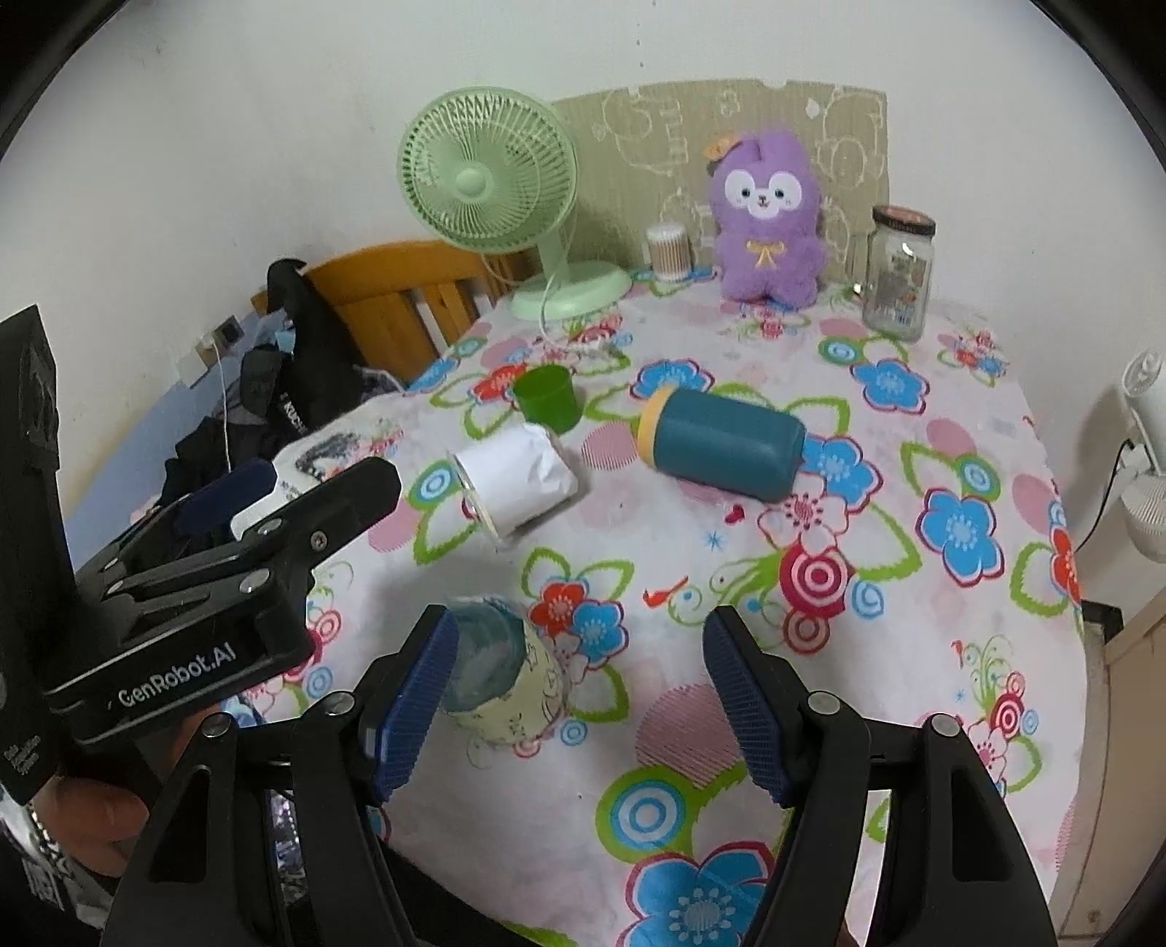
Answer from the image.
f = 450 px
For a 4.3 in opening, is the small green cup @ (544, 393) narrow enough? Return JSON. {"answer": true}
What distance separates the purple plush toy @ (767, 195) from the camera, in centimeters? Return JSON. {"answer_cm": 38.7}
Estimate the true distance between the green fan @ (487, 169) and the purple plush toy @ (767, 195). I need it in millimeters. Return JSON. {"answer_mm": 306}
